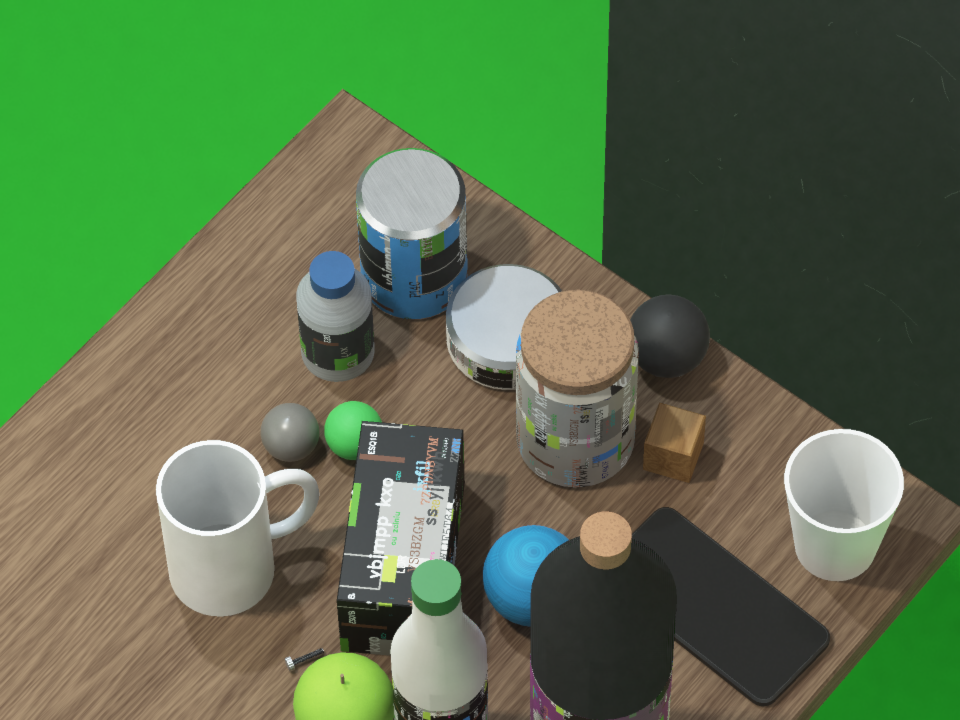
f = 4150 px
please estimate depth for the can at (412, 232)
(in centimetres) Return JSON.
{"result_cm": 278}
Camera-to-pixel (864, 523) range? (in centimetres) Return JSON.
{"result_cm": 278}
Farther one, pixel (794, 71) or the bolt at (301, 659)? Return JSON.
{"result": "pixel (794, 71)"}
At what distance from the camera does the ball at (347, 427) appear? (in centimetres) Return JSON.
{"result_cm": 278}
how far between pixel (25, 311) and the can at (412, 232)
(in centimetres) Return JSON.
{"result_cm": 99}
